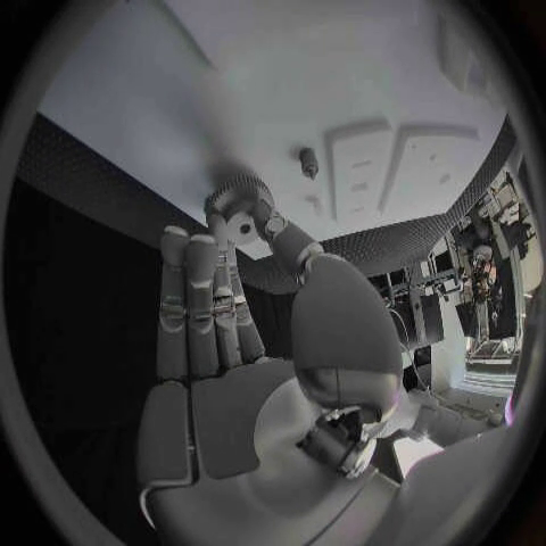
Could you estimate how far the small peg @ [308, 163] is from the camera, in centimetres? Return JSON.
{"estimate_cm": 10.3}
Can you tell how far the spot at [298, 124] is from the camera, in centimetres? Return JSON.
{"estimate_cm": 8.7}
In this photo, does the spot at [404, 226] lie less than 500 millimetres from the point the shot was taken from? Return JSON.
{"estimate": true}
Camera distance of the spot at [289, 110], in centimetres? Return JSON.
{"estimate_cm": 7.8}
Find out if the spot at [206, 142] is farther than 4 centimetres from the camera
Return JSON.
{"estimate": true}
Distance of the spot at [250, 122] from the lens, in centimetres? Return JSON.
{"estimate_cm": 8.4}
